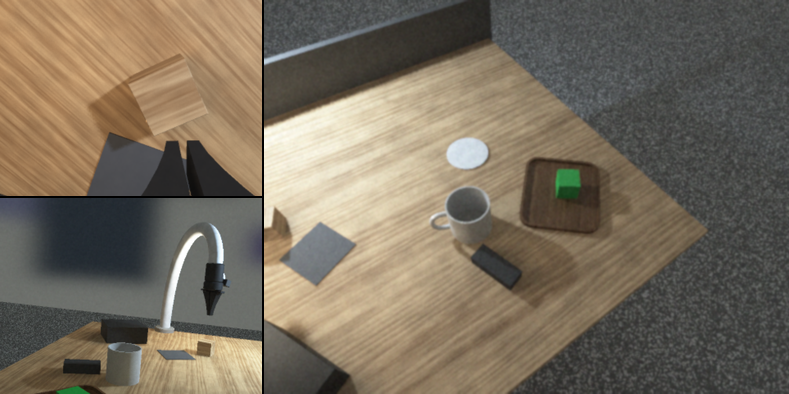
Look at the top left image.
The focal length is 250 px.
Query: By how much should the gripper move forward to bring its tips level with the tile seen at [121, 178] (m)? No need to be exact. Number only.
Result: 0.14
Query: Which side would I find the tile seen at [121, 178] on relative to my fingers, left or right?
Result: left
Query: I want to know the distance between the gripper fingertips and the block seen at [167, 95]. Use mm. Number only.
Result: 92
